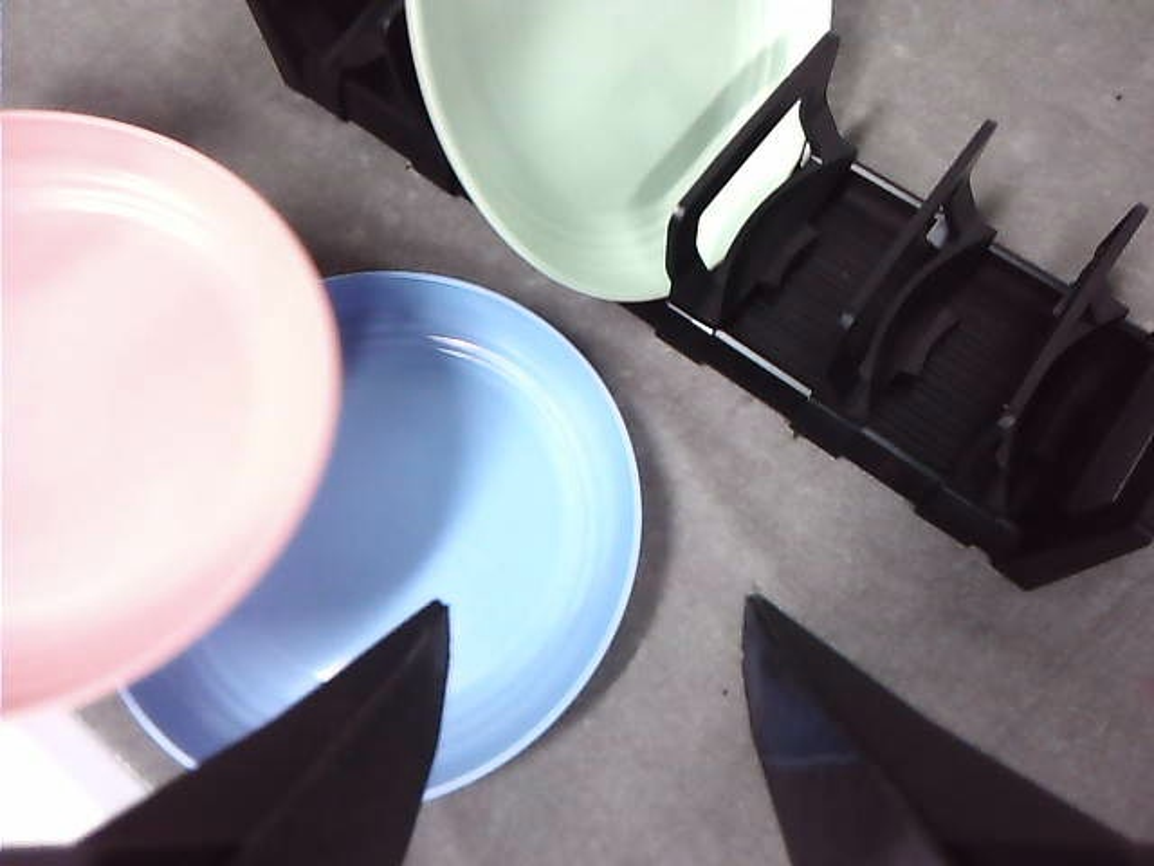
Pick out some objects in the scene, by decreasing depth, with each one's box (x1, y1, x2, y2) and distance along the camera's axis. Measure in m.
1. blue plate: [124, 272, 640, 799], 0.322 m
2. light green plate: [408, 0, 831, 301], 0.306 m
3. pink plate: [0, 112, 339, 711], 0.294 m
4. black dish rack: [249, 0, 1154, 588], 0.257 m

